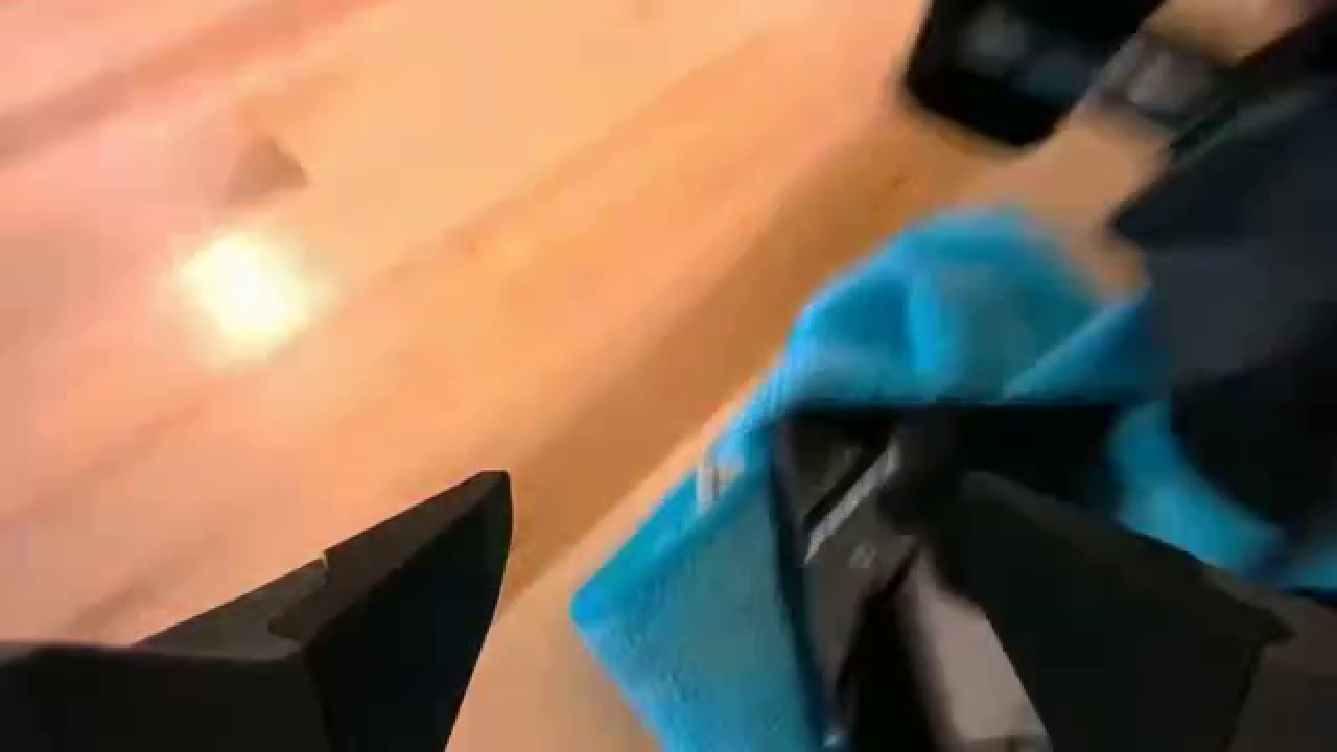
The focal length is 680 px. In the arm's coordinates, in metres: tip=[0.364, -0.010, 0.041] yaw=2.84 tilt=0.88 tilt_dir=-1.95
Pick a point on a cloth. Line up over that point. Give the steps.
Cloth: pixel (880, 326)
Where the gripper would land: (711, 556)
Error right in the image ≈ 0.040 m
Error up in the image ≈ 0.050 m
Image right, in the arm's axes = (cos(yaw), sin(yaw)) = (cos(2.84), sin(2.84)) = (-0.955, 0.297)
Image up, in the arm's axes = (-sin(yaw), cos(yaw)) = (-0.297, -0.955)
Move = error right × image right + error up × image up = 0.040 × (-0.955, 0.297) + 0.050 × (-0.297, -0.955) = (-0.053, -0.036) m
New position = tip + move = (0.364, -0.010) + (-0.053, -0.036) = (0.311, -0.046) m
Distance to move = √((-0.053)² + (-0.036)²) = 0.064 m
Lined up already (within 0.02 m)? 0.064 ≥ 0.02, so no
